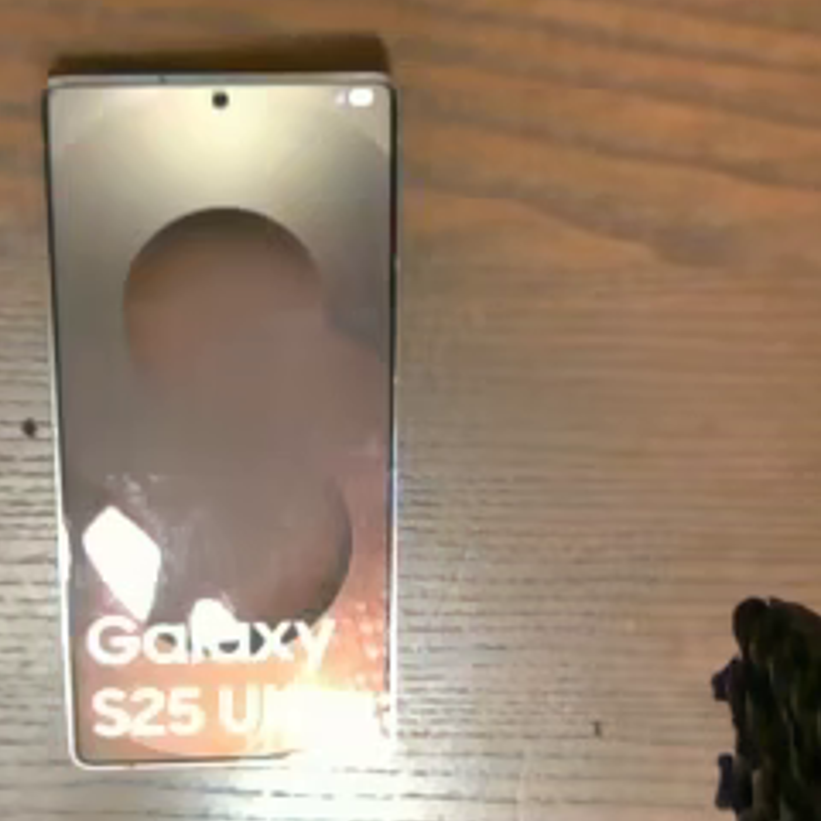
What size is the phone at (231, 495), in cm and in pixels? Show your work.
Actual size ≈ 16.3 cm
Edges: (218, 57), (240, 758)
Size in pixels = √((240 − 218)² + (758 − 57)²) = 701 px
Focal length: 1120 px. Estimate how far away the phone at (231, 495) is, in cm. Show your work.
Distance = focal length × actual size ÷ size in pixels = 1120 × 16.3 ÷ 701 = 26.0 cm
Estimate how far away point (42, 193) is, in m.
0.24
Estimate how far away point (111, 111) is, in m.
0.24
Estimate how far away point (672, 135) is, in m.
0.25
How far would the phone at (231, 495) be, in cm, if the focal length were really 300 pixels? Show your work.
Distance = focal length × actual size ÷ size in pixels = 300 × 16.3 ÷ 701 = 7.0 cm
